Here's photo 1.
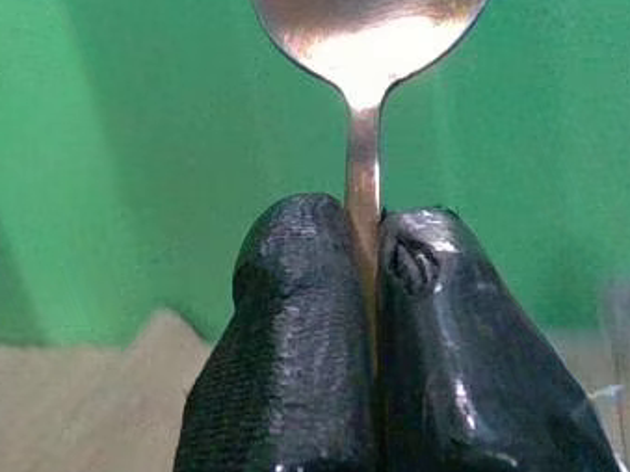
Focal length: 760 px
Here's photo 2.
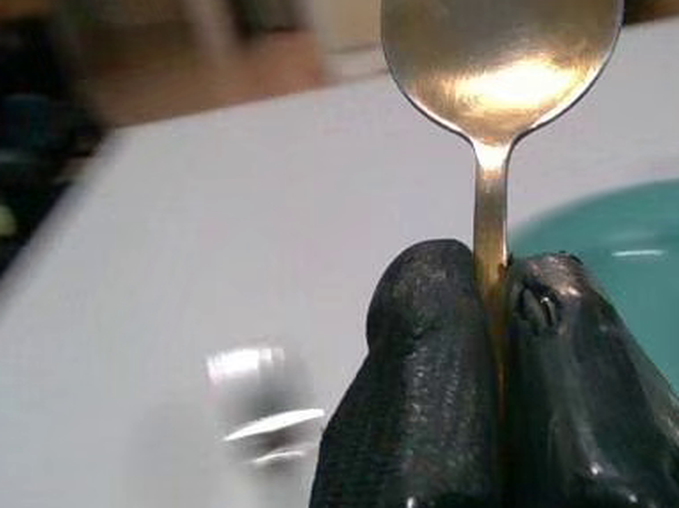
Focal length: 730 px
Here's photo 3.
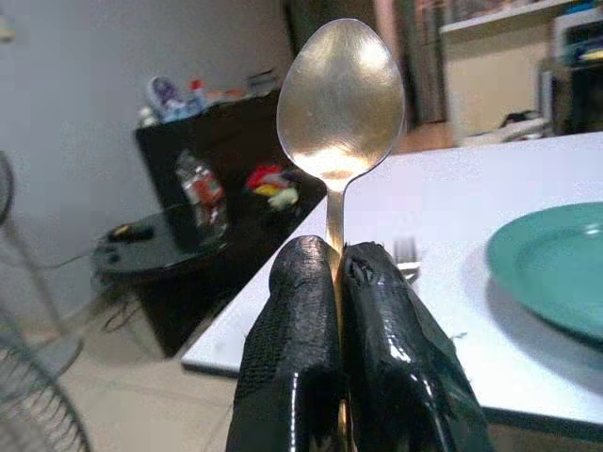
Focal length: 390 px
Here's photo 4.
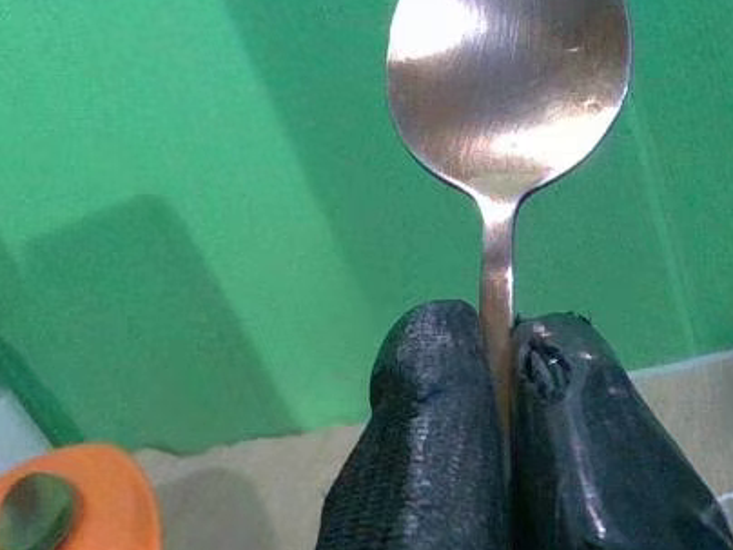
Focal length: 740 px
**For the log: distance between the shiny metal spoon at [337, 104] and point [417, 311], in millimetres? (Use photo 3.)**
~76 mm

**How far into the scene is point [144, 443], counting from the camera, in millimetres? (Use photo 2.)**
~314 mm

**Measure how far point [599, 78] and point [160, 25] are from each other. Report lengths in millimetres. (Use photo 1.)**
~185 mm

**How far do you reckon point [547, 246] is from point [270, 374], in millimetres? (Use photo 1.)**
~285 mm

